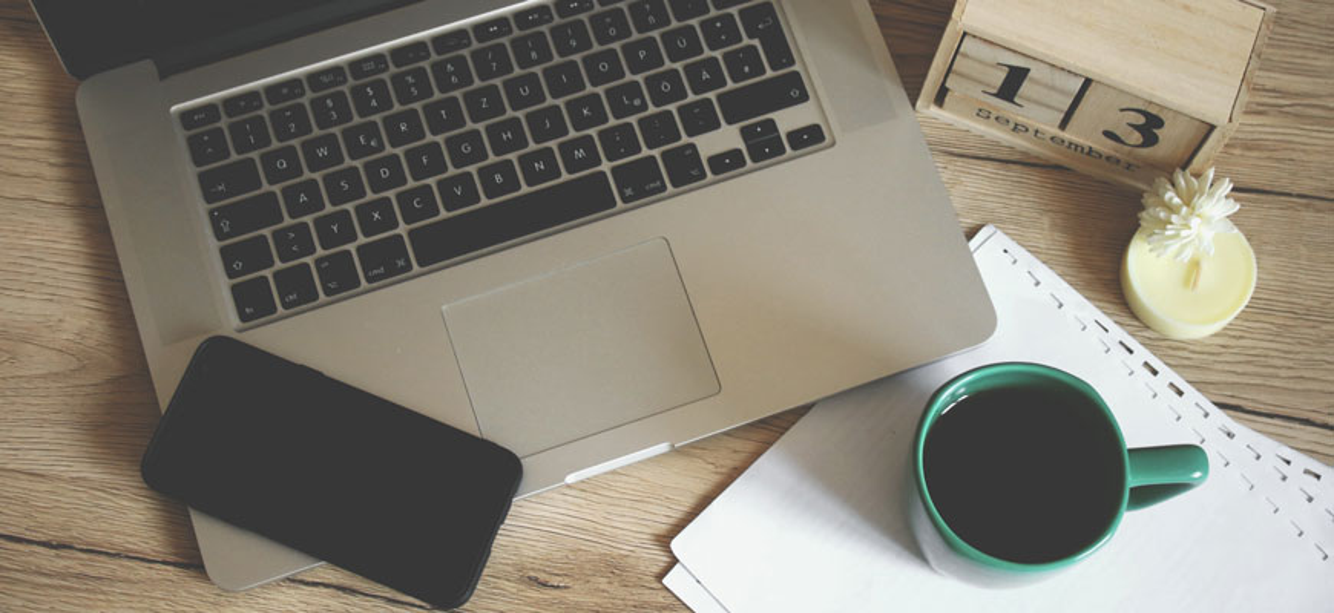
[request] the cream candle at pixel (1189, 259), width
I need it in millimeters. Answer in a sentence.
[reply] For the cream candle at pixel (1189, 259), the width is 59 mm.
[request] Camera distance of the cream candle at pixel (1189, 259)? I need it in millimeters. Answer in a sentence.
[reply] The camera sees the cream candle at pixel (1189, 259) at a depth of 577 mm.
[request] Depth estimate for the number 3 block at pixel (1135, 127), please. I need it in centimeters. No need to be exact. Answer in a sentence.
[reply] Looking through the camera, the number 3 block at pixel (1135, 127) is about 56 cm away.
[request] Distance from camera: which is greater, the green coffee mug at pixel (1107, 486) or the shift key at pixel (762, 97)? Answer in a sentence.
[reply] Of the green coffee mug at pixel (1107, 486) and the shift key at pixel (762, 97), the one sitting further away is the shift key.
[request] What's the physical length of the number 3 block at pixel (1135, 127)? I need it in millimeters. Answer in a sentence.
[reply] The true length of the number 3 block at pixel (1135, 127), not its pixel size, is 56 mm.
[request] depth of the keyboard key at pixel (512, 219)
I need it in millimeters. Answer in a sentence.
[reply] The keyboard key at pixel (512, 219) lies at roughly 575 mm from the camera.
